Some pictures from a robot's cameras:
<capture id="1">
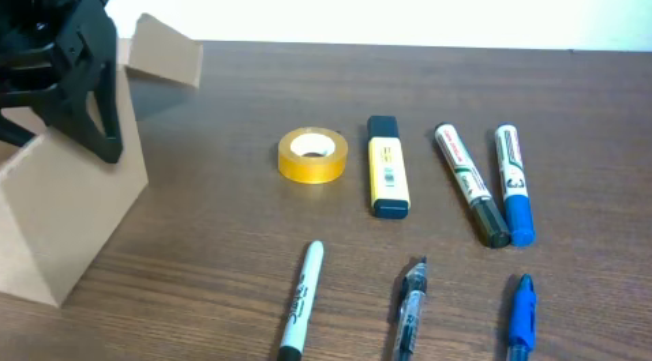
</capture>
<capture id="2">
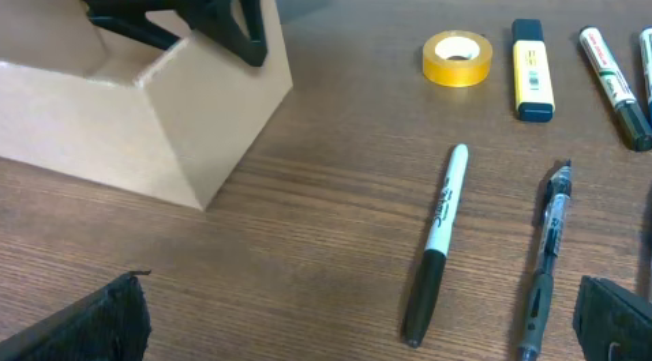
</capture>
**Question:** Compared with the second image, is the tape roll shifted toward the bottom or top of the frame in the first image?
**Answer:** bottom

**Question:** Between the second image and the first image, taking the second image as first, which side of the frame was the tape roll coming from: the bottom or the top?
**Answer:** the top

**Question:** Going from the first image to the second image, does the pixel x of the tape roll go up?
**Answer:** yes

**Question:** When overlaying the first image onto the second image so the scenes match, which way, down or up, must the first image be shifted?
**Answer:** up

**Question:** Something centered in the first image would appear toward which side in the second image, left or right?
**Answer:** right

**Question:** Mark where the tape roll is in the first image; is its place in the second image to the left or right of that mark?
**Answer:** right

